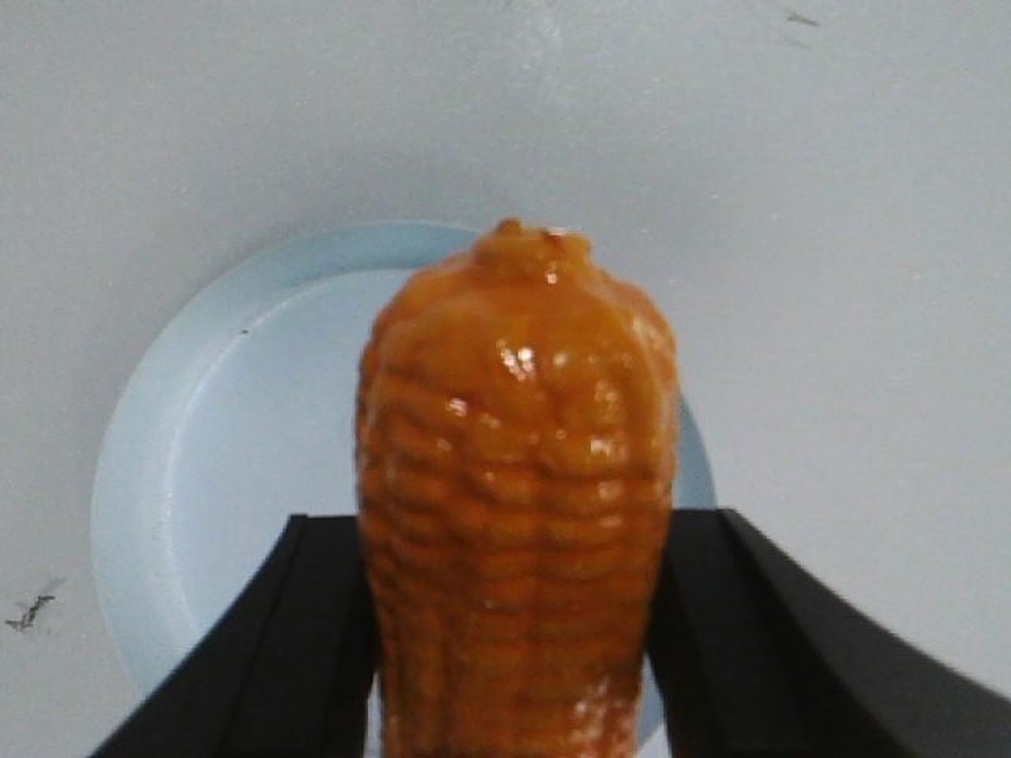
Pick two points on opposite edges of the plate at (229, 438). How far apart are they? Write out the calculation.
Actual size ≈ 15.2 cm
Edges: (137, 682), (335, 231)
Size in the image = sqrt((335 - 137)^2 + (682 - 231)^2) = 493 px
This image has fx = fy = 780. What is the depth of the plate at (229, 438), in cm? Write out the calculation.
Distance = focal length * actual size / size in the image = 780 * 15.2 / 493 = 24.0 cm
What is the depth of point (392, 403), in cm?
9.3
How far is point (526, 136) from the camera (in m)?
0.25
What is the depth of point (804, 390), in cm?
24.7
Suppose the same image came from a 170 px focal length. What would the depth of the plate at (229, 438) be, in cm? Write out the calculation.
Distance = focal length * actual size / size in the image = 170 * 15.2 / 493 = 5.2 cm
